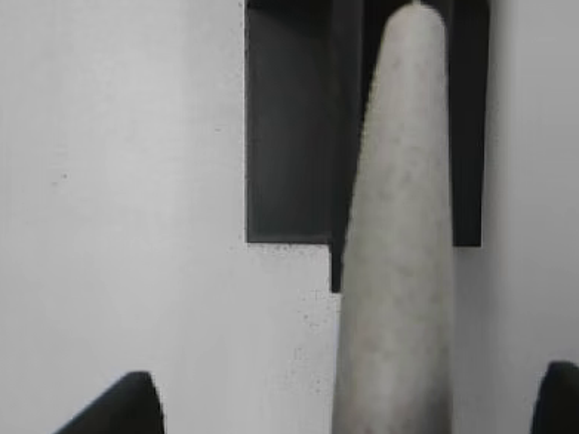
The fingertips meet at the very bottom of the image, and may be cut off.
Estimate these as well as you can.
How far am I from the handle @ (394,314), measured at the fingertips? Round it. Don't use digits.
Three centimetres
